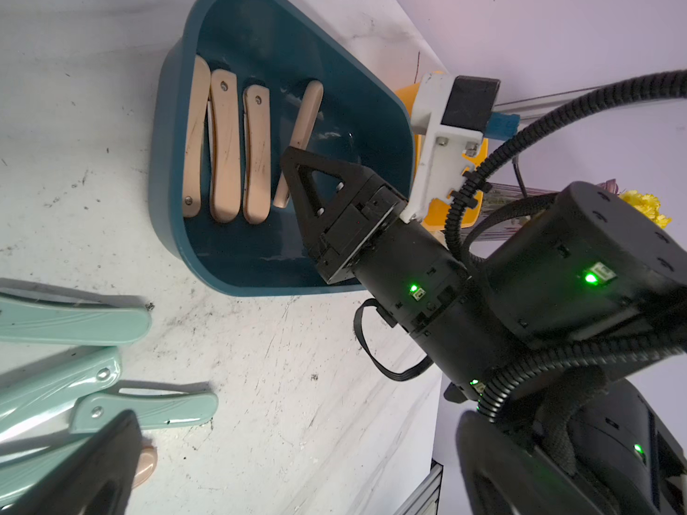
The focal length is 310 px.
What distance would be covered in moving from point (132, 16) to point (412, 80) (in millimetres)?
365

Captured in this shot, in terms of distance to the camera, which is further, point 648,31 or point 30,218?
point 648,31

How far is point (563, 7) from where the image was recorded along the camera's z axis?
0.43m

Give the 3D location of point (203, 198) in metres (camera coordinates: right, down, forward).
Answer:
(-0.102, -0.040, 0.216)

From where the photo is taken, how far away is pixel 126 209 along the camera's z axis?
0.585ft

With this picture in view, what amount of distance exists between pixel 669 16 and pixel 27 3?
2.184ft

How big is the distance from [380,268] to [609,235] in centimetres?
10.8

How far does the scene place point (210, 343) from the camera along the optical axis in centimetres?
23.8

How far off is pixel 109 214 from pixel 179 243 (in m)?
0.07

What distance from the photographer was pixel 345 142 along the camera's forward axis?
0.34 m

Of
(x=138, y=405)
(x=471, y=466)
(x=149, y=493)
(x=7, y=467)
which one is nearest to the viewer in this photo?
(x=471, y=466)

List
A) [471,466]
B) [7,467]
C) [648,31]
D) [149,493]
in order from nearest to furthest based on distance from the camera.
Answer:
1. [471,466]
2. [7,467]
3. [149,493]
4. [648,31]

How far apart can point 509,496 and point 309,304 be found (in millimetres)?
261

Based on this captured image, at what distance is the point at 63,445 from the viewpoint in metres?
0.16

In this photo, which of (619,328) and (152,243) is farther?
(152,243)

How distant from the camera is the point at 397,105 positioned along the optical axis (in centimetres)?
29.3

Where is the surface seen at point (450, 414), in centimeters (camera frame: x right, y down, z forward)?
(22.9, 32.3, 73.5)

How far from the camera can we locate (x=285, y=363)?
31.0 cm

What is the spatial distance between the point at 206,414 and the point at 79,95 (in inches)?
8.45

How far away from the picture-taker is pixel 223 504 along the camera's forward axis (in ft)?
0.88

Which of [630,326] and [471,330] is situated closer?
[630,326]

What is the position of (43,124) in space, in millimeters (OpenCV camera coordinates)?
(-155, -64, 142)

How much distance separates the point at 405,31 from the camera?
0.42 meters
